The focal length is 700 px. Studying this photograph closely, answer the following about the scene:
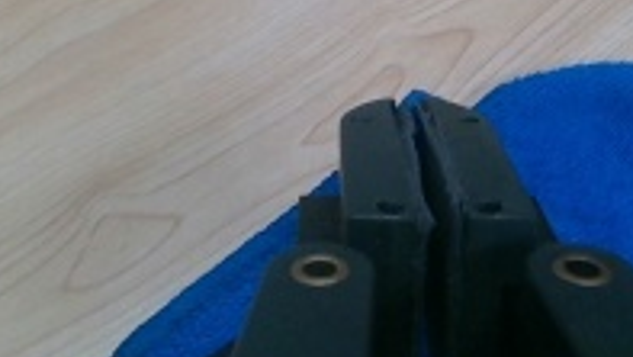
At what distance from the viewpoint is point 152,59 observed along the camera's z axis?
195 millimetres

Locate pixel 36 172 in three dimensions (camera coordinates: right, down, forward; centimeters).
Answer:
(-7.2, -0.2, 18.1)

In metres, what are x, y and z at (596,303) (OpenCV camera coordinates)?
(0.027, 0.012, 0.068)

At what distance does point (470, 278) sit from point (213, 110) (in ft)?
0.396

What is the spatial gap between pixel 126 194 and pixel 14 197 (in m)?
0.028

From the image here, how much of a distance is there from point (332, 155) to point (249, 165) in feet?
0.072

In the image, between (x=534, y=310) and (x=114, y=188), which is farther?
(x=114, y=188)

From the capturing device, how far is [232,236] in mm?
175

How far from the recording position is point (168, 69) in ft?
0.637

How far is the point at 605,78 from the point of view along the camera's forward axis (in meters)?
0.188

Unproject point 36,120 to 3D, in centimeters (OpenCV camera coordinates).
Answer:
(-7.5, -1.6, 18.7)

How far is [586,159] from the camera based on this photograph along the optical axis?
0.591ft

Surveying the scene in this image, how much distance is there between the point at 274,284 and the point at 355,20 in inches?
5.62

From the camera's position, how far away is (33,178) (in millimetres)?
180

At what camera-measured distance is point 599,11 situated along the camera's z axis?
8.11 inches

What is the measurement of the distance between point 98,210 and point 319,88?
67 mm

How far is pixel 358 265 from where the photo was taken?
0.248ft

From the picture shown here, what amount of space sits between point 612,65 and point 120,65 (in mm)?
138

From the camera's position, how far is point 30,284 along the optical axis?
0.169 meters
